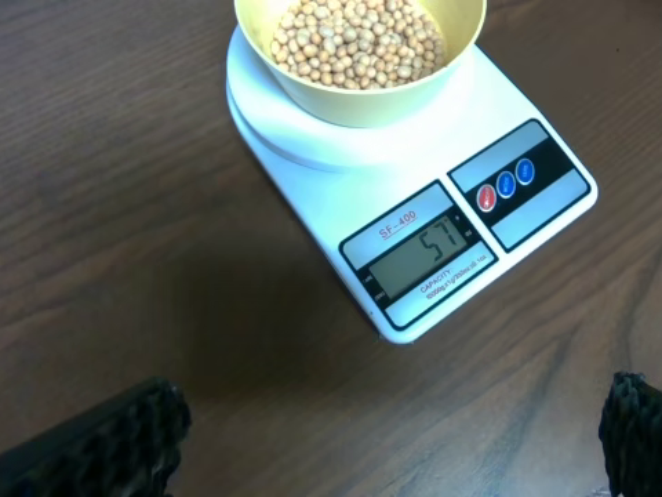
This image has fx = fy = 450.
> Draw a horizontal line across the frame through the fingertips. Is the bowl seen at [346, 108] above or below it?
above
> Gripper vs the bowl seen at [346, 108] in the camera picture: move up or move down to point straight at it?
up
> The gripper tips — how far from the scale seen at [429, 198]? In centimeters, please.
roughly 16.3 cm
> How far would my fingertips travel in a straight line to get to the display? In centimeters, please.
roughly 15.0 cm
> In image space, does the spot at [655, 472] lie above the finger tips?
no
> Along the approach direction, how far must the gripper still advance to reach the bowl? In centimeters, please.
roughly 14.3 cm
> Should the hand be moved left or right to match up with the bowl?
left
